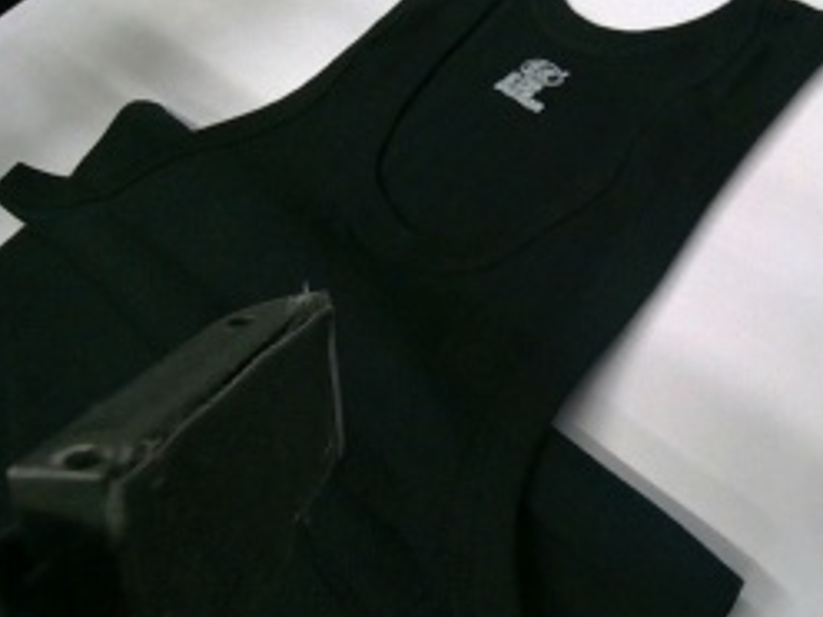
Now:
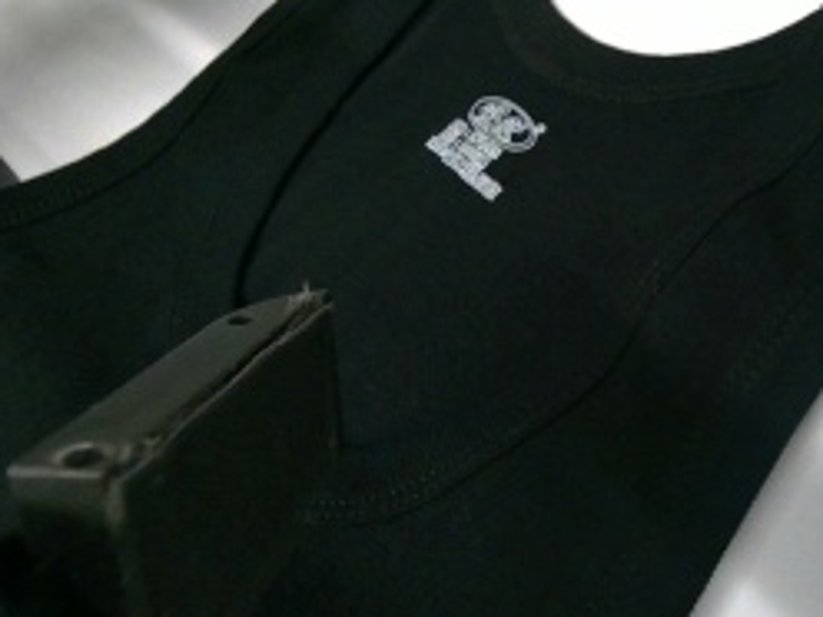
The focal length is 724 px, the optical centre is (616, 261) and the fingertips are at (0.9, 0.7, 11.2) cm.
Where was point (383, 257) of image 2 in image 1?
[470, 146]
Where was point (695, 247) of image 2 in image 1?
[657, 124]
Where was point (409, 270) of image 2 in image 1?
[488, 152]
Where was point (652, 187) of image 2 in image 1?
[632, 97]
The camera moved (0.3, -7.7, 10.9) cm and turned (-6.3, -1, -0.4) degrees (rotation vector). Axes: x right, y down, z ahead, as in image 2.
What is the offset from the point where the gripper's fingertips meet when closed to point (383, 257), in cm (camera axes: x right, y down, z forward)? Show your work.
In image 1: (470, 146)
Lens distortion: small
With the camera's turn undone = (470, 146) rotated by (6.3, 1, 0.4) degrees = (481, 62)
Shift in y = 62 − 257 = -195 px
Pixels from centre = 62 − 261 = -199 px
Depth = (focal length × move down − pixels from centre × move ahead) ÷ shift = (724 × (-7.7) − (-199) × 10.9) ÷ (-195) = (-5574.8 − (-2169.1)) ÷ (-195) = -3405.7 ÷ (-195) = 17.5 cm
Right of the camera = (x − centre x) × depth ÷ focal length = (383 − 616) × 17.5 ÷ 724 = -5.6 cm
Down from the camera = (y − centre y) × depth ÷ focal length = (257 − 261) × 17.5 ÷ 724 = -0.1 cm
From the fingertips = (right, down, depth) − fingertips = (-5.6, -0.1, 17.5) − (0.9, 0.7, 11.2) = (-6.5, -0.8, 6.3) cm
Between the fingers? no
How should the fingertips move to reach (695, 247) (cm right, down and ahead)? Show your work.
In image 1: (657, 124)
Lens distortion: small
With the camera's turn undone = (657, 124) rotated by (6.3, 1, 0.4) degrees = (672, 40)
Shift in y = 40 − 247 = -207 px
Pixels from centre = 40 − 261 = -221 px
Depth = (focal length × move down − pixels from centre × move ahead) ÷ shift = (724 × (-7.7) − (-221) × 10.9) ÷ (-207) = (-5574.8 − (-2408.9)) ÷ (-207) = -3165.9 ÷ (-207) = 15.3 cm
Right of the camera = (x − centre x) × depth ÷ focal length = (695 − 616) × 15.3 ÷ 724 = 1.7 cm
Down from the camera = (y − centre y) × depth ÷ focal length = (247 − 261) × 15.3 ÷ 724 = -0.3 cm
From the fingertips = (right, down, depth) − fingertips = (1.7, -0.3, 15.3) − (0.9, 0.7, 11.2) = (0.8, -1.0, 4.1) cm
Between the fingers? no
